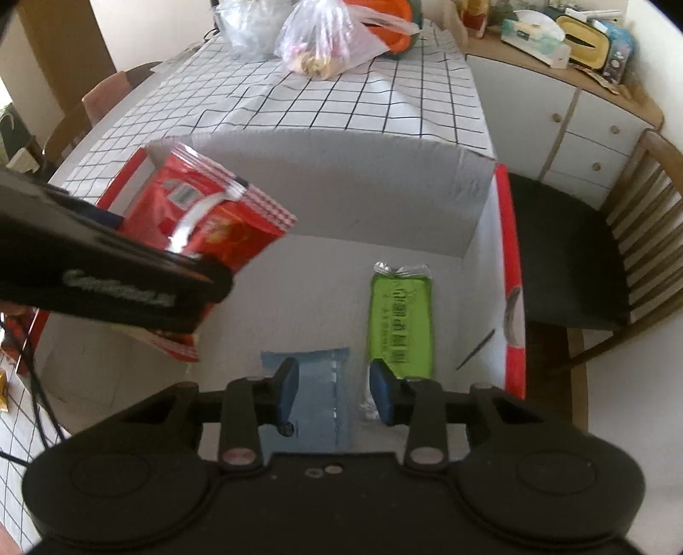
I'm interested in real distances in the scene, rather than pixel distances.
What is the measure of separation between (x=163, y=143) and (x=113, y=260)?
0.683 feet

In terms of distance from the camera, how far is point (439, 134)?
35.0 cm

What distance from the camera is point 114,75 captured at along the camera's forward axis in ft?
1.96

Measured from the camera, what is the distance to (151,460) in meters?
0.05

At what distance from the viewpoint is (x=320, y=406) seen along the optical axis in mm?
192

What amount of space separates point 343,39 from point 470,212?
0.38 m

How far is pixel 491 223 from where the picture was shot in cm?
17.6

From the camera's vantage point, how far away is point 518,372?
11.3 centimetres

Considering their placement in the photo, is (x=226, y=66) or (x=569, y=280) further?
(x=569, y=280)

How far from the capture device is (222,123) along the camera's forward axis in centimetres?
39.4

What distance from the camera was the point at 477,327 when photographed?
18.1cm

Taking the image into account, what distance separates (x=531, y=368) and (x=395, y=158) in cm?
100.5

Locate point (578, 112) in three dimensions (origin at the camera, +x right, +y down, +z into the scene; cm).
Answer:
(58.2, -42.9, 50.5)

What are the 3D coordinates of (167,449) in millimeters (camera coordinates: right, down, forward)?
(-35, 33, 53)

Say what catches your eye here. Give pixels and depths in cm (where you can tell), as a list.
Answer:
- red bag (205, 218): 14.3 cm
- wooden chair (618, 256)
- green snack packet (401, 319): 21.6 cm
- pale blue packet (318, 401): 19.3 cm
- white sideboard (555, 106): 52.1 cm
- box (342, 179): 21.7 cm

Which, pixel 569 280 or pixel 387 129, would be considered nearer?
pixel 387 129

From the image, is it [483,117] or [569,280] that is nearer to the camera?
[483,117]

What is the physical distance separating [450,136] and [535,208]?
0.51m
